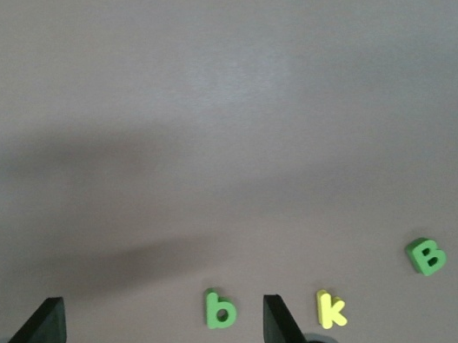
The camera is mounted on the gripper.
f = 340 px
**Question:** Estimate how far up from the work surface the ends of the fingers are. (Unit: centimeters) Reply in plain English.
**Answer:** The drop is 10.4 cm.

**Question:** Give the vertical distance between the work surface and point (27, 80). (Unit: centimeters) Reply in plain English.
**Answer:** It's 0.0 cm up.

